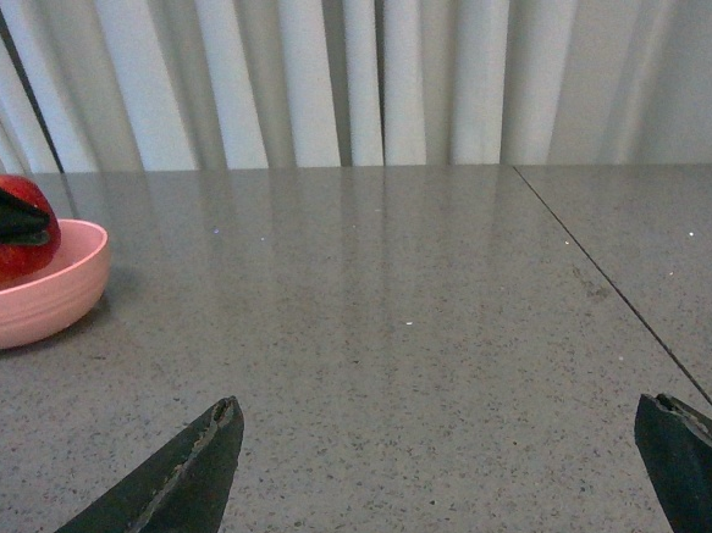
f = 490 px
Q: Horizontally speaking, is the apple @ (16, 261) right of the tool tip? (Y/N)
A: N
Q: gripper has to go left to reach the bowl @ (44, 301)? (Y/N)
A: Y
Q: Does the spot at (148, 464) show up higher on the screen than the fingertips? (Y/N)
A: N.
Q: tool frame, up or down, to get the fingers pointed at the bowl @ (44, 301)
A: In the tool frame, the vertical direction toward the bowl @ (44, 301) is down.
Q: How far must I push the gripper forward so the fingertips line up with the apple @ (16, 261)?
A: In the gripper's forward direction, the gap from the tips to the apple @ (16, 261) measures 20.8 centimetres.
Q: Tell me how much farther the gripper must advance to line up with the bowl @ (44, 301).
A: Along where the gripper points, the separation between its tips and the bowl @ (44, 301) is 18.9 centimetres.
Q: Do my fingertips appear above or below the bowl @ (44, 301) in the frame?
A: In the frame, the fingertips are below the bowl @ (44, 301).
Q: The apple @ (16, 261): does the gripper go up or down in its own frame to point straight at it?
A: To aim directly at the apple @ (16, 261), the end effector must shift, in its own frame, down.
